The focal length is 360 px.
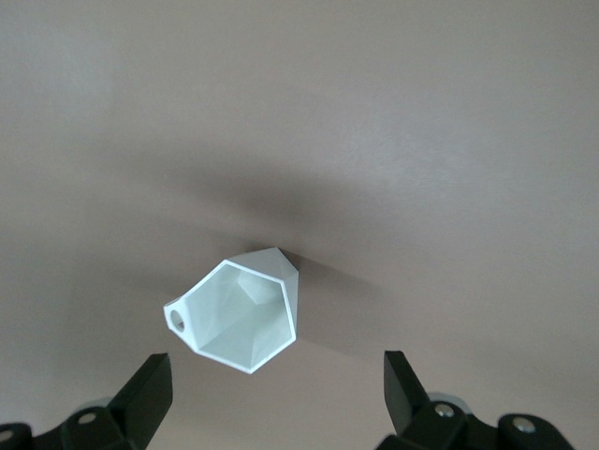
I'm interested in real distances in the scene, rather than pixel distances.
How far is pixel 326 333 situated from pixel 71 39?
365 millimetres

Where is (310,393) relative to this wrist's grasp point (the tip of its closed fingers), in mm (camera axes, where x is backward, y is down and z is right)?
(-195, 106, 19)

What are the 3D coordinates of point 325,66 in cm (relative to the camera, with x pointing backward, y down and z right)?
(-31.3, -13.9, 2.0)

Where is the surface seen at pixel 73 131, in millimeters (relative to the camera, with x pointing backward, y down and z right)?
(-347, -92, -221)

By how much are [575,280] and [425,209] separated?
0.14 meters

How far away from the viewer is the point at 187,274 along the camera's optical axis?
0.36 meters

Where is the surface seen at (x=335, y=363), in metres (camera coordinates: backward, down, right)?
(-0.352, 0.133, 0.033)

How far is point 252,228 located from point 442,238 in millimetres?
174

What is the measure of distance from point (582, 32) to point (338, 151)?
214 millimetres

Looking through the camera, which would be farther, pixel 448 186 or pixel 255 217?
pixel 255 217

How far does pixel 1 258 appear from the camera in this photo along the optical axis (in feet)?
1.23

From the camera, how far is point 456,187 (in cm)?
31.6

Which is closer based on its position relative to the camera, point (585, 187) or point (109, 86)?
point (585, 187)

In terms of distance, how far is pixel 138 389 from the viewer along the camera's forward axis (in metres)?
0.12

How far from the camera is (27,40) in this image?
0.34m

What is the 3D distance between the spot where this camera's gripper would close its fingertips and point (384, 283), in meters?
0.19

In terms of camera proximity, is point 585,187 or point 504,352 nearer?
point 585,187

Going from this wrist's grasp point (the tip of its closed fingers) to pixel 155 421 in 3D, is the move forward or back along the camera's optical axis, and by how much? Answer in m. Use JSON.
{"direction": "back", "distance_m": 0.030}

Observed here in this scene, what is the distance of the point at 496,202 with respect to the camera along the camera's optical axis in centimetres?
31.3

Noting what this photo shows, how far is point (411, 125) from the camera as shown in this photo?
0.31 m

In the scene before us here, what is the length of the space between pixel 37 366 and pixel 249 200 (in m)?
0.30

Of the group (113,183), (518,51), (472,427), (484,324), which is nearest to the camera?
(472,427)

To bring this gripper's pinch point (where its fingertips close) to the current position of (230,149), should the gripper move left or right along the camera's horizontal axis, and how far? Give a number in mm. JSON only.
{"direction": "left", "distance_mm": 55}

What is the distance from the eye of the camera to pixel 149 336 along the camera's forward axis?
0.37 m

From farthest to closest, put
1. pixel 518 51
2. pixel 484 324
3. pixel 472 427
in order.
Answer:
pixel 484 324 → pixel 518 51 → pixel 472 427

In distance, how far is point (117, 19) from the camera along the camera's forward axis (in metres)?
0.33

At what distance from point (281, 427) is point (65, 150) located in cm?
34.9
